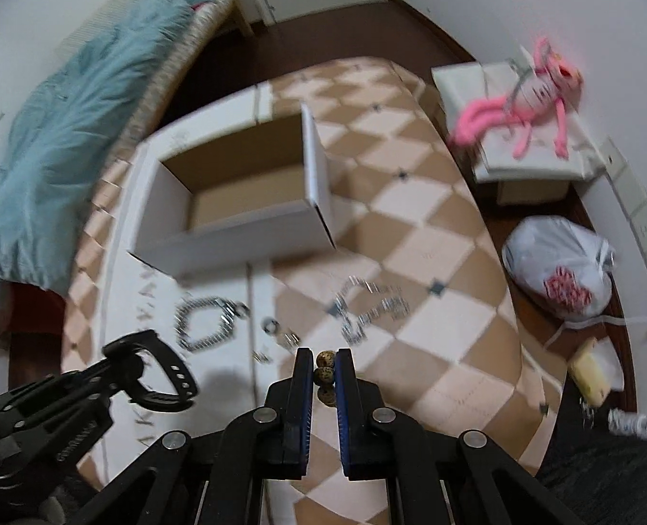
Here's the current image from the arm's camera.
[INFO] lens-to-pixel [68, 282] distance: 14 inches
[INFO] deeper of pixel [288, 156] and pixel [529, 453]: pixel [288, 156]
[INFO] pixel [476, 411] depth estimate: 7 inches
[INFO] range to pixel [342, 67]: 15 inches
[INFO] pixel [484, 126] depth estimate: 22 inches
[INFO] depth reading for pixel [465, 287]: 8 inches
